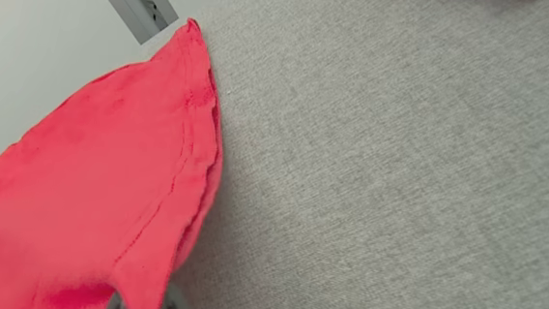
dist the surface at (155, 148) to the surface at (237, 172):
2.2 in.
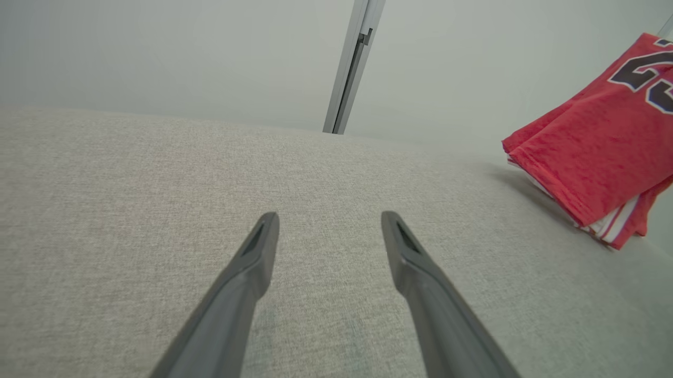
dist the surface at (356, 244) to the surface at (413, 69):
23.5 in.
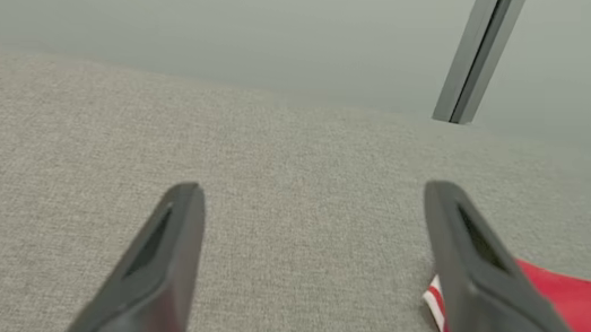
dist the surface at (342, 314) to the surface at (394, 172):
5.5 in.
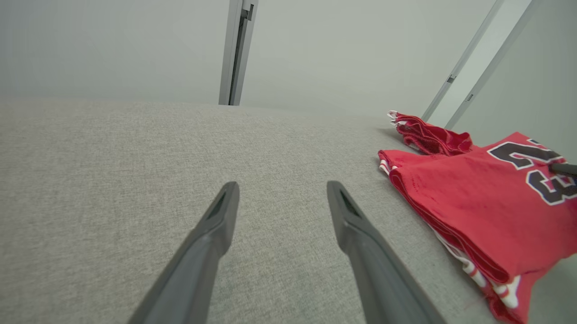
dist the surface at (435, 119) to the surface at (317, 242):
44.2 in.
